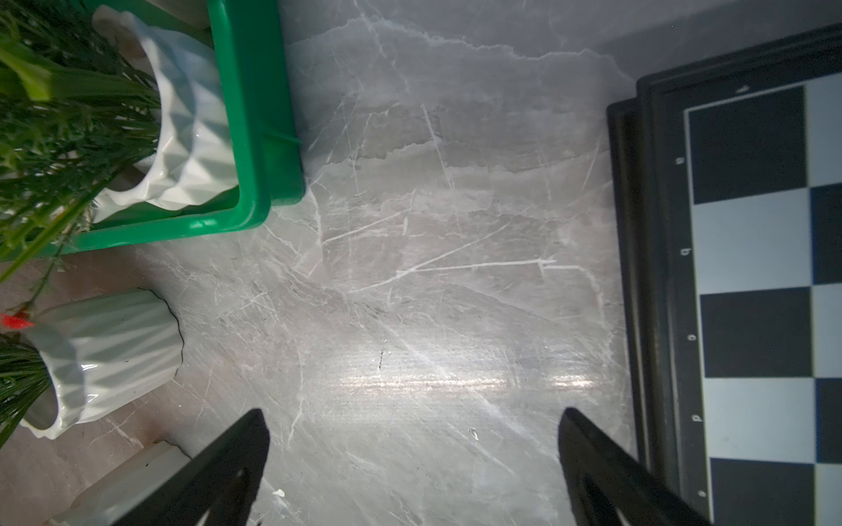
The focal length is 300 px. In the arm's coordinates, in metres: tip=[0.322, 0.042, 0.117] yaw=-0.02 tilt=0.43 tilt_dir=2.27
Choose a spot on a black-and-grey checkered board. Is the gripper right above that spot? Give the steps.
Black-and-grey checkered board: at (752, 274)
Spot straight below the gripper: (460, 316)
Error right in the image ≈ 0.122 m
Error up in the image ≈ 0.041 m
Image right, in the arm's axes = (cos(yaw), sin(yaw)) = (cos(-0.02), sin(-0.02)) = (1.000, -0.020)
Image up, in the arm's axes = (-sin(yaw), cos(yaw)) = (0.020, 1.000)
Move = error right × image right + error up × image up = 0.122 × (1.000, -0.020) + 0.041 × (0.020, 1.000) = (0.123, 0.039) m
Goal = tip + move = (0.322, 0.042) + (0.123, 0.039) = (0.445, 0.081) m
Length of the move = √(0.123² + 0.039²) = 0.129 m
Lined up (within 0.02 m)? 0.129 ≥ 0.02, so no
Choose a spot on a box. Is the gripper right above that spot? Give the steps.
Box: at (255, 115)
Spot straight below the gripper: (460, 316)
Error right in the image ≈ -0.103 m
Error up in the image ≈ 0.110 m
Image right, in the arm's axes = (cos(yaw), sin(yaw)) = (cos(-0.02), sin(-0.02)) = (1.000, -0.020)
Image up, in the arm's axes = (-sin(yaw), cos(yaw)) = (0.020, 1.000)
Move = error right × image right + error up × image up = -0.103 × (1.000, -0.020) + 0.110 × (0.020, 1.000) = (-0.101, 0.112) m
Goal = tip + move = (0.322, 0.042) + (-0.101, 0.112) = (0.221, 0.154) m
Length of the move = √((-0.101)² + 0.112²) = 0.151 m
Lined up (within 0.02 m)? 0.151 ≥ 0.02, so no
